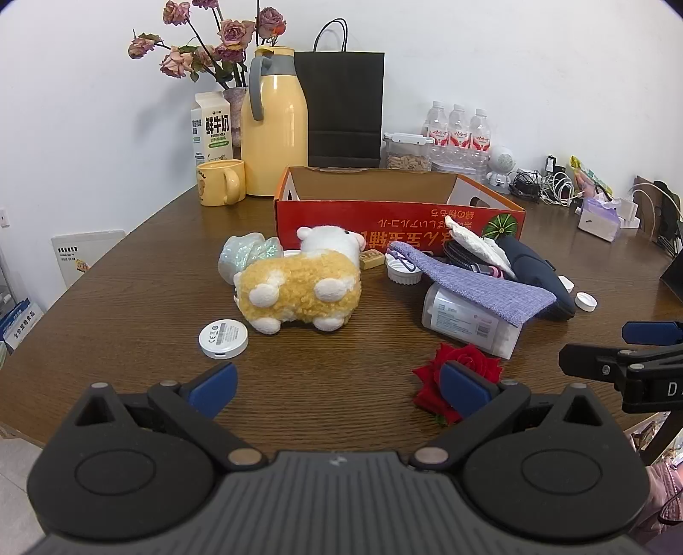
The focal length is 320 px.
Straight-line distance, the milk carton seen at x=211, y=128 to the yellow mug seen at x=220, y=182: eighteen centimetres.
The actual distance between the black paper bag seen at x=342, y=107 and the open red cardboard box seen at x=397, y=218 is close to forty-four centimetres.
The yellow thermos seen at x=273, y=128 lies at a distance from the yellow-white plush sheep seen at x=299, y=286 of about forty-three centimetres.
